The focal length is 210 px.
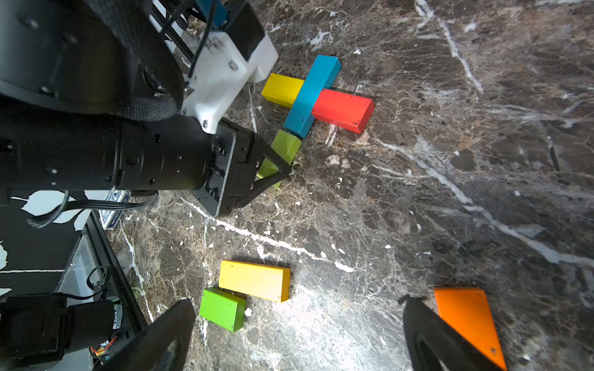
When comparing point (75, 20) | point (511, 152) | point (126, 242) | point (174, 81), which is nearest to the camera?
point (75, 20)

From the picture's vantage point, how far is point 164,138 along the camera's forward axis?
13.8 cm

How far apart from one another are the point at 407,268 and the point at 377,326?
0.05m

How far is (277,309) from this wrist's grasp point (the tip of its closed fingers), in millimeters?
146

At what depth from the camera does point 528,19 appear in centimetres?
16.7

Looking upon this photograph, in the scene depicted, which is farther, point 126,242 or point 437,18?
point 126,242

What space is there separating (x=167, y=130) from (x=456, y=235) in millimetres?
223

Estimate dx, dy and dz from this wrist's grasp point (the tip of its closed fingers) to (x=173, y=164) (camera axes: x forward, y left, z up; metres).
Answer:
(0.049, 0.085, 0.068)

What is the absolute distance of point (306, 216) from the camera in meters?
0.23

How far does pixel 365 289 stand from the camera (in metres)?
0.18

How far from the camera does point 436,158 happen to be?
7.02 inches

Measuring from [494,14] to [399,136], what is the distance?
11.9cm

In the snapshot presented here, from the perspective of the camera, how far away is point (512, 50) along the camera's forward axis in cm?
16.8

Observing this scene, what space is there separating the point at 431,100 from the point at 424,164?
57mm

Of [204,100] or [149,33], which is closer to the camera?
[149,33]

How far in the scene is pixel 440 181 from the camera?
17.3cm

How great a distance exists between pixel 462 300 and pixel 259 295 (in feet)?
0.57

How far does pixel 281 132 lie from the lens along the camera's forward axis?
0.830 ft

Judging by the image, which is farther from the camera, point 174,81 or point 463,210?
point 463,210

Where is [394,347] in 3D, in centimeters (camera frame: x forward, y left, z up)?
(16.6, -8.0, -11.6)

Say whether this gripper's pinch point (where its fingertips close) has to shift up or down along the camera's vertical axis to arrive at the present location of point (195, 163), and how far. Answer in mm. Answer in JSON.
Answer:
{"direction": "up", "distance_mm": 70}

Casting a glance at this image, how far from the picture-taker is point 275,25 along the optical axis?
1.059 feet

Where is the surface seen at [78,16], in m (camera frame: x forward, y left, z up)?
(0.072, 0.074, 0.056)

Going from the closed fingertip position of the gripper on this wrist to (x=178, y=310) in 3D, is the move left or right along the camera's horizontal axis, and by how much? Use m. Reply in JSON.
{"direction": "left", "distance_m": 0.048}

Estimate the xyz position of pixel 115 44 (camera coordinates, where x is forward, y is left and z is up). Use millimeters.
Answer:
(82, 70, 54)

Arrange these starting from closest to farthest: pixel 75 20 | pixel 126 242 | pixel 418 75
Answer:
pixel 75 20, pixel 418 75, pixel 126 242

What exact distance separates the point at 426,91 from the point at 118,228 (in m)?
0.58
